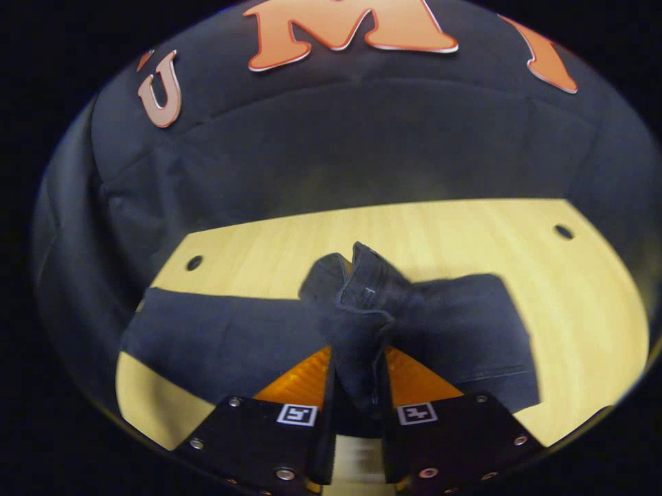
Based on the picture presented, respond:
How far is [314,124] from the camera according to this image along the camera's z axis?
0.35m

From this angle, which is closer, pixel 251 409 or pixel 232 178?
pixel 251 409

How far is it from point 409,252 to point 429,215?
0.14m

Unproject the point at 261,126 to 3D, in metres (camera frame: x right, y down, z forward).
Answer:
(-0.141, -0.268, 0.357)

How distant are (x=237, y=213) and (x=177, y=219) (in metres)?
0.21

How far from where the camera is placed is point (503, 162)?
1.095 feet

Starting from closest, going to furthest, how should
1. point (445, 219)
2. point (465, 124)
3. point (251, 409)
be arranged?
point (251, 409), point (465, 124), point (445, 219)

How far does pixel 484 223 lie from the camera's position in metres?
0.38

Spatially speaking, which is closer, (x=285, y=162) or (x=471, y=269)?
(x=471, y=269)

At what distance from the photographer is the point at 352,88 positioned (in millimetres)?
285

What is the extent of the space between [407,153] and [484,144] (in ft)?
0.55

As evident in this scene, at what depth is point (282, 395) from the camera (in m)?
0.08

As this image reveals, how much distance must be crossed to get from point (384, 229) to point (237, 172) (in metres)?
0.35

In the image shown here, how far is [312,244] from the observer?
44.2cm

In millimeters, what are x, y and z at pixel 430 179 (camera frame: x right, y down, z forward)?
(206, -166, 411)

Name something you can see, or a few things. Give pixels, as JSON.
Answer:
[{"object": "desk", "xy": [587, 311]}]

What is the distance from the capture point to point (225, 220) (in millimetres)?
542

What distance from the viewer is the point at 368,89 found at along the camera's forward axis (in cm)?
28.3
